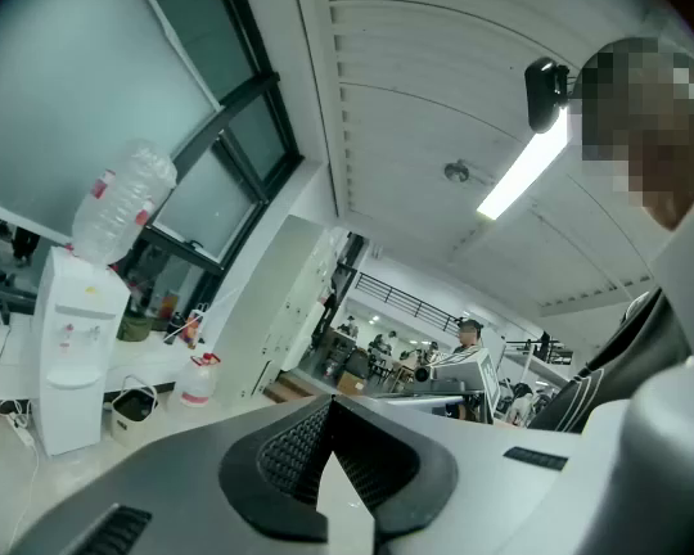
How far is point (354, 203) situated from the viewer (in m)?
3.008

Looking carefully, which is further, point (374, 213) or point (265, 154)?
point (374, 213)

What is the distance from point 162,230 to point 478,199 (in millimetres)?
2770

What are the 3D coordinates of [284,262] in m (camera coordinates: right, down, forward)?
(-0.544, -0.135, 1.649)

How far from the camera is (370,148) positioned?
6.376ft

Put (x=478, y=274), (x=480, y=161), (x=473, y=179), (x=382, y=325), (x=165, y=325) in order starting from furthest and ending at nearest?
1. (x=382, y=325)
2. (x=478, y=274)
3. (x=473, y=179)
4. (x=480, y=161)
5. (x=165, y=325)

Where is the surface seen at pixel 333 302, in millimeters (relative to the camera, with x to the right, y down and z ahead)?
(-275, 514, 3945)

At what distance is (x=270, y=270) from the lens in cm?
162.9

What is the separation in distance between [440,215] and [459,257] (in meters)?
0.775

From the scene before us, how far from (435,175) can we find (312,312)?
2.148m

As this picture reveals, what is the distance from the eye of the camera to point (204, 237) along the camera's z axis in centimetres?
135.1

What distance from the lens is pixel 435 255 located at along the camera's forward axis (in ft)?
9.961

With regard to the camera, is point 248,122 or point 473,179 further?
point 473,179

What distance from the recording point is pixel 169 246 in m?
1.021

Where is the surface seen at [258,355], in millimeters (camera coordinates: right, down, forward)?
(-728, 643, 1432)

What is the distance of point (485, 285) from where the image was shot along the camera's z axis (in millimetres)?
3037

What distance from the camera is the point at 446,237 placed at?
2.653m

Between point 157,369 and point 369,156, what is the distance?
2.791 meters

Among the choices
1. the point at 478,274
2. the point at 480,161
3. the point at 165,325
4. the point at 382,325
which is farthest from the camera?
the point at 382,325

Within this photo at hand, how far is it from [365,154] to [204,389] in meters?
2.657

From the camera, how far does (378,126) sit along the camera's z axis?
5.423 ft

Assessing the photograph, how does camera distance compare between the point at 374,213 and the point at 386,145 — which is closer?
the point at 386,145

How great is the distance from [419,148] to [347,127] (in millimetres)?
766
